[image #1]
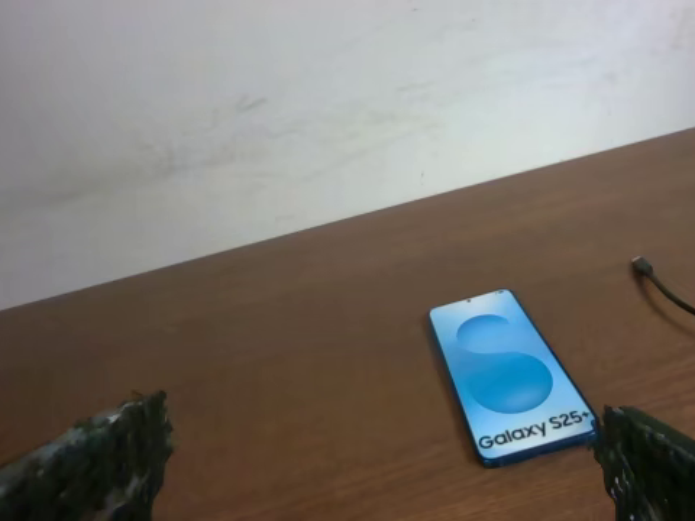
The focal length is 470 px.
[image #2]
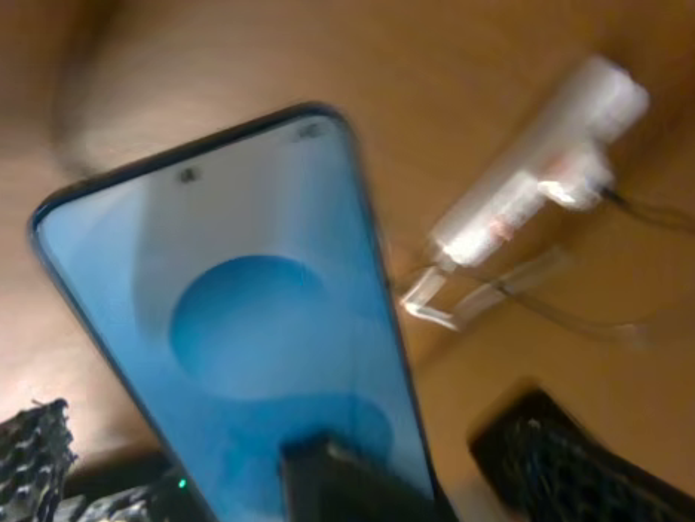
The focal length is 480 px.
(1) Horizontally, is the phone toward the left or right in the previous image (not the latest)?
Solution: right
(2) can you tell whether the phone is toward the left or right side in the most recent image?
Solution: left
